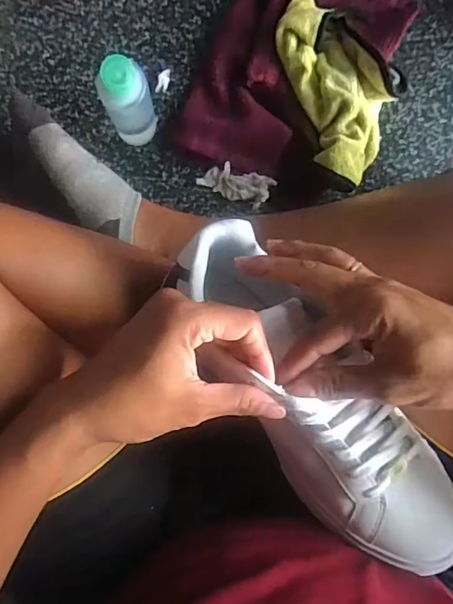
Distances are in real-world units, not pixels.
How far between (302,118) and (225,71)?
0.093m

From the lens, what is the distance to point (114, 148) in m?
0.562

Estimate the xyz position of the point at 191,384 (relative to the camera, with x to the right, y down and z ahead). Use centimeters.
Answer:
(-2.1, 5.0, 29.9)

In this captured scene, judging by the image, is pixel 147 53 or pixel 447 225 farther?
pixel 147 53

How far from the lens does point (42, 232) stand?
1.172 feet

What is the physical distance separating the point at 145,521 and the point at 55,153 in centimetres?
34.4

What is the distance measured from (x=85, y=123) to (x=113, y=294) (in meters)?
0.266

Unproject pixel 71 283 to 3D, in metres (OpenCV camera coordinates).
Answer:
(-0.113, -0.013, 0.363)

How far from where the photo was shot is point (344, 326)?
0.315m

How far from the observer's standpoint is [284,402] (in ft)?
1.054

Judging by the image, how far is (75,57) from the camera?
1.832 ft

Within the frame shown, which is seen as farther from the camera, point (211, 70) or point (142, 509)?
point (211, 70)

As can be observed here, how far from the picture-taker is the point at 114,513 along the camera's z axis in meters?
0.394

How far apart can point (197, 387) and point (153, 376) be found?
3.1cm

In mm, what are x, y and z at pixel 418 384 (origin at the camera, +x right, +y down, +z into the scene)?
(111, 49, 307)

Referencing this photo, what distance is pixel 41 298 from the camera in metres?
0.350

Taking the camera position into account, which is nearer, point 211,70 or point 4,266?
point 4,266

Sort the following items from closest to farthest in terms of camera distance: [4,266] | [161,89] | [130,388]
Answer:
1. [130,388]
2. [4,266]
3. [161,89]

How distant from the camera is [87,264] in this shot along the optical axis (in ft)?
1.223

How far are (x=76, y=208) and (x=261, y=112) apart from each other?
214mm

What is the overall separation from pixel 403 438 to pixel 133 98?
1.143ft

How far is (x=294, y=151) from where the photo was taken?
0.560 metres

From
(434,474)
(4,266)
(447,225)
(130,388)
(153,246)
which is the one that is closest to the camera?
(130,388)
